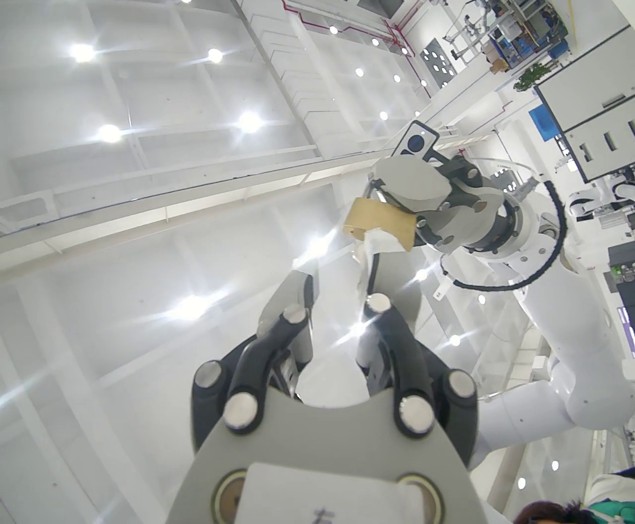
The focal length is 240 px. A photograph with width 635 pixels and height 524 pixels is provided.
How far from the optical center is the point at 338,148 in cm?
374.5

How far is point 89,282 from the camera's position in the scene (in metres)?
2.046

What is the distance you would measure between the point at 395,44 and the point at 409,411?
309.04 inches

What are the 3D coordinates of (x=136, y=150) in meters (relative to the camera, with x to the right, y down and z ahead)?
(-2.027, -1.073, 2.490)

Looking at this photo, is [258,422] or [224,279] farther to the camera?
[224,279]

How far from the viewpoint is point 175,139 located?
9.214 ft

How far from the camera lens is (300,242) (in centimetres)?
332.9

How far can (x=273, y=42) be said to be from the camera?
381.1 cm

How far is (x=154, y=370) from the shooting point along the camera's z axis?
207.4 cm

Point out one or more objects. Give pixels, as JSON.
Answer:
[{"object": "padlock", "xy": [379, 224]}]

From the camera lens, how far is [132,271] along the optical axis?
7.488 ft

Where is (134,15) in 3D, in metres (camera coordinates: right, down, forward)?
(-2.611, -3.238, 2.946)

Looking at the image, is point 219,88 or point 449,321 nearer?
point 219,88

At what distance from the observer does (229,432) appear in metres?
0.058

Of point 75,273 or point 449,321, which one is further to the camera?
point 449,321

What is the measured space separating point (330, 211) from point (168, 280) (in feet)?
7.822

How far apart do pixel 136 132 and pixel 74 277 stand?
1.654m

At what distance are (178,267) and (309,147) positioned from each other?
8.126 ft
